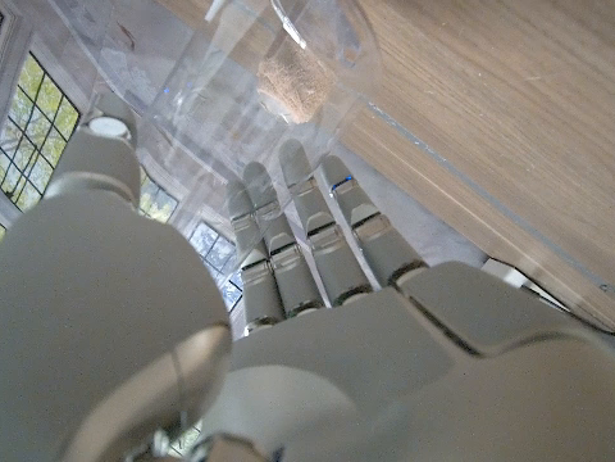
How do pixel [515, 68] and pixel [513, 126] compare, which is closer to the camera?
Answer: Pixel [515, 68], I think.
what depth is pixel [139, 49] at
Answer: About 22.0 inches.
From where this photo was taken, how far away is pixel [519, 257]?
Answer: Pixel [519, 257] sits about 20.9 inches away.
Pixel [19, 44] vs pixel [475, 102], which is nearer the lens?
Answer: That would be pixel [475, 102].
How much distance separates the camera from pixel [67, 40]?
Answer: The depth is 21.6 inches.
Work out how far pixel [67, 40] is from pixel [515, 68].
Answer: Around 30.8 inches, point to point.
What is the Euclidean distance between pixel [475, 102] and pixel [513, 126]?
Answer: Close to 1.2 inches.
